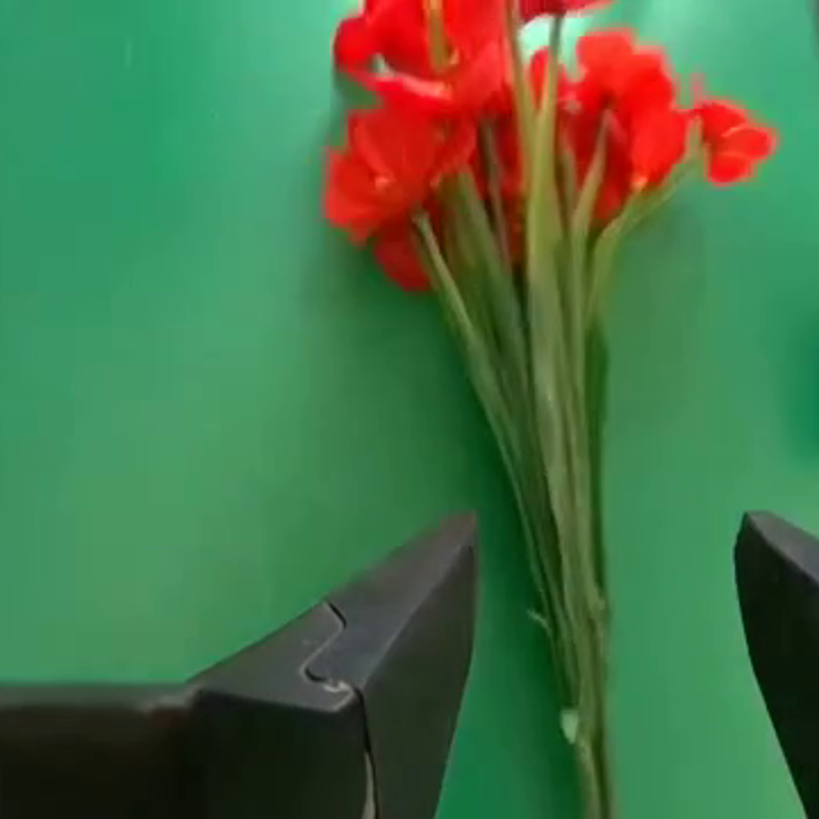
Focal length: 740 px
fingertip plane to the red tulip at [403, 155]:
7.9 centimetres.
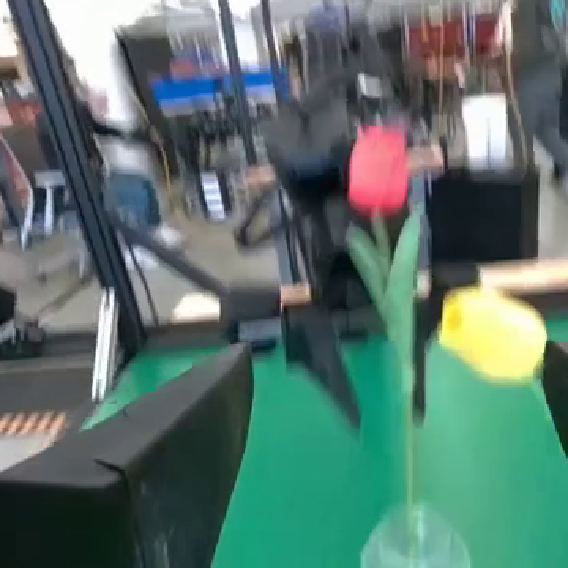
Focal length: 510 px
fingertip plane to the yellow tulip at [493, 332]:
9.5 centimetres.
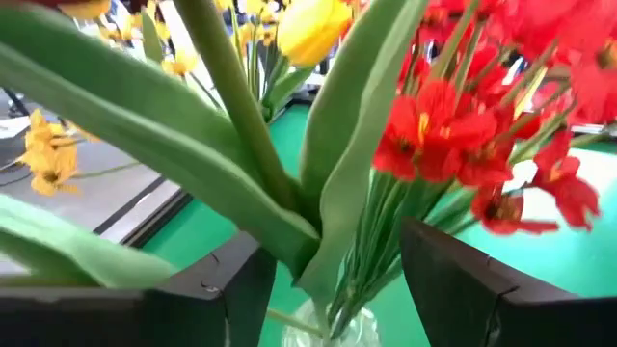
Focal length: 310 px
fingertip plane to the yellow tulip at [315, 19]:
8.0 centimetres.
